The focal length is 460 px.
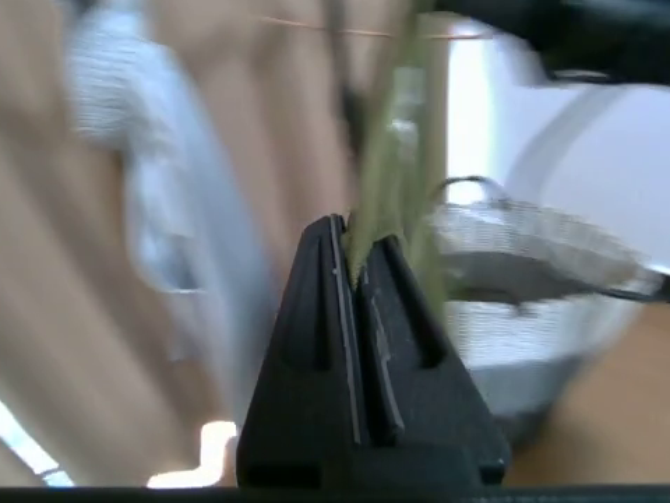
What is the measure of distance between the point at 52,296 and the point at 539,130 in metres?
1.248

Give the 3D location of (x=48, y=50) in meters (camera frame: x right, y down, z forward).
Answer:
(-0.342, -0.239, 0.523)

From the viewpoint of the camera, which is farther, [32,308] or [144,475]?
[144,475]

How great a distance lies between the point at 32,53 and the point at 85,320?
366mm

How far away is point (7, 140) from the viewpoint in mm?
521

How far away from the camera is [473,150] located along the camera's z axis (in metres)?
1.411

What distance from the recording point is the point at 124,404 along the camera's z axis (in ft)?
2.465

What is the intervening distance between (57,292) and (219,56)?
1.382 feet

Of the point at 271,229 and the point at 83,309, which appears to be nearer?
the point at 83,309

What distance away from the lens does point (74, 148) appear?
58.0cm

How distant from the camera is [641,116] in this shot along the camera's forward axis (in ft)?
3.810

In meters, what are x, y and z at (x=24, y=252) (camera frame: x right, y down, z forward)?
(-0.405, 0.001, 0.572)

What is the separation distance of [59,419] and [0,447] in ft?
0.258

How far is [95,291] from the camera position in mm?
658

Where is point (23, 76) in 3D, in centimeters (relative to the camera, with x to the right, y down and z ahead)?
(-36.5, -20.5, 51.2)

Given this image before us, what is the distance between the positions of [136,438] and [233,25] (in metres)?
0.716

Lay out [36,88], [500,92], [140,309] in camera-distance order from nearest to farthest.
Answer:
[36,88] < [140,309] < [500,92]

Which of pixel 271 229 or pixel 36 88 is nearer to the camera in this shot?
pixel 36 88

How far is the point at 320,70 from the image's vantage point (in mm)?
832

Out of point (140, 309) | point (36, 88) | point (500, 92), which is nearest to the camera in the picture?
point (36, 88)

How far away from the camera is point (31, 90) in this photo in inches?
20.55

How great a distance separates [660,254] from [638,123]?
14.69 inches

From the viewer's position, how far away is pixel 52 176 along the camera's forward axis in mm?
569
